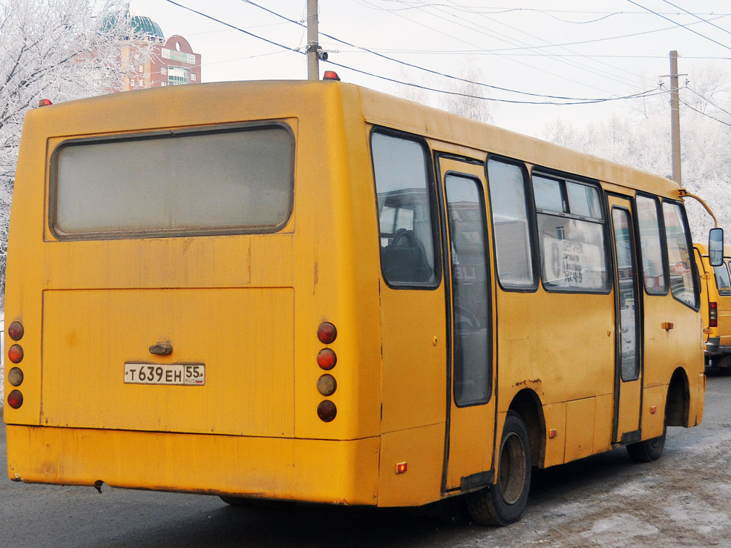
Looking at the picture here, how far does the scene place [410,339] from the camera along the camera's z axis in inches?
223

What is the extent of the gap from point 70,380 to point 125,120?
158 centimetres

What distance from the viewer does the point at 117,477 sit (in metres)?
5.67

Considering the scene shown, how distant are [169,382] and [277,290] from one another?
2.78 ft

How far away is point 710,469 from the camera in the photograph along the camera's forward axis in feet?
30.4

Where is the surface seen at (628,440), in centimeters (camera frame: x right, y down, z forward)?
(234, 148, 897)

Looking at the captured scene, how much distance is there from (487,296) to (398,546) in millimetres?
1711

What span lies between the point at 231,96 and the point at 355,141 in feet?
2.58

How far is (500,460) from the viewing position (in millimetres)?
6882

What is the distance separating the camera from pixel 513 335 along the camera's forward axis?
22.7 ft

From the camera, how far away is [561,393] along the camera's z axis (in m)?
7.63

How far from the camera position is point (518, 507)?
23.2ft

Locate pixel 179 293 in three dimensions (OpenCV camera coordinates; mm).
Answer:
(-1053, 110, 5656)

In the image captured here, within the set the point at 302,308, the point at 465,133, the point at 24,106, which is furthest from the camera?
the point at 24,106

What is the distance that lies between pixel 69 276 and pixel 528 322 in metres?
3.19

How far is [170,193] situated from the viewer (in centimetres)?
580

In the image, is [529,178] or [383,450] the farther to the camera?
[529,178]

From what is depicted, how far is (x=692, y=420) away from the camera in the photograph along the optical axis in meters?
10.3

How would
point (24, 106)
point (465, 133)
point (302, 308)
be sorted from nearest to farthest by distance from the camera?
point (302, 308) → point (465, 133) → point (24, 106)

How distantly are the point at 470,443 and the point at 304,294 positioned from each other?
1700 millimetres

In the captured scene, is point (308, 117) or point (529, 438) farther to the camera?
point (529, 438)

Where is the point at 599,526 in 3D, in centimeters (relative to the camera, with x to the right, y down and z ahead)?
(159, 172, 685)
